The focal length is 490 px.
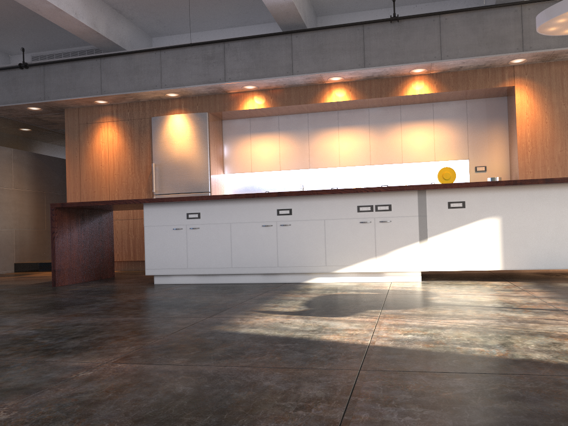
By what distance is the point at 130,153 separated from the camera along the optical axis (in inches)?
312

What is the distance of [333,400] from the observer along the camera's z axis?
157 centimetres

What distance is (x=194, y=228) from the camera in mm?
5389

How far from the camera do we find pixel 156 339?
8.50ft

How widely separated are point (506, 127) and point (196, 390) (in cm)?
676

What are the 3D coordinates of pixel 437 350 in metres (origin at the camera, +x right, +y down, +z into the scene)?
(0.58, 0.56, 2.15)

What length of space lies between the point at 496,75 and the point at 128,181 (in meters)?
5.77

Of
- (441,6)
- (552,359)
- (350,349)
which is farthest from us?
(441,6)

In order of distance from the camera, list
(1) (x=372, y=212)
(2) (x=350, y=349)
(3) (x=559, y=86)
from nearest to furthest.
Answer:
(2) (x=350, y=349) < (1) (x=372, y=212) < (3) (x=559, y=86)

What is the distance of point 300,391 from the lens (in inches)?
65.7

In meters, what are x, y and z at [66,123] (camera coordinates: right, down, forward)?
(-3.96, -1.66, 8.17)

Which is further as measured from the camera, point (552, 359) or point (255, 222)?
point (255, 222)

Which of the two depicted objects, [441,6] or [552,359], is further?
[441,6]

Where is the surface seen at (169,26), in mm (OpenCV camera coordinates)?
(-2225, -3229, 8057)

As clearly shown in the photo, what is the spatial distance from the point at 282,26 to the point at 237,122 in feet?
5.86

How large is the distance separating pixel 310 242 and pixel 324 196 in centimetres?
50

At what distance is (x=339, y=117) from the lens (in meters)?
7.76

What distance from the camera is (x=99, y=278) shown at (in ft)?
21.1

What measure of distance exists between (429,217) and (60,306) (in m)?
3.42

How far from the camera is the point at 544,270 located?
5633 millimetres

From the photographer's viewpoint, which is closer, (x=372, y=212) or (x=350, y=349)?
(x=350, y=349)

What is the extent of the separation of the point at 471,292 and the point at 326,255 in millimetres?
1573

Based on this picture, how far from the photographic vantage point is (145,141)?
7.87 metres
